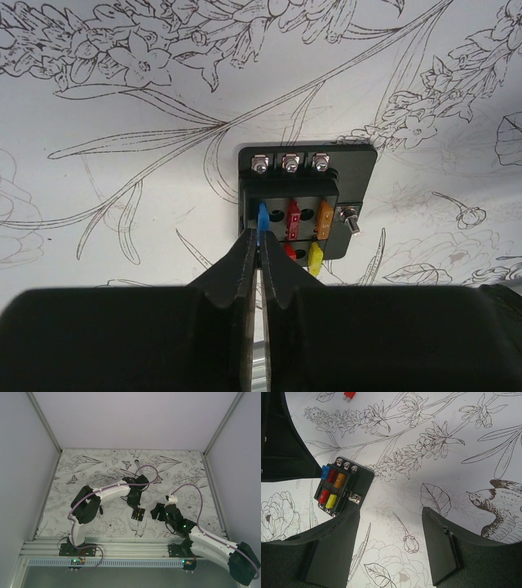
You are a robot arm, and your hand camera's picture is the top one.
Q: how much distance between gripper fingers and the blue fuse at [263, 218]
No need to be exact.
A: roughly 1cm
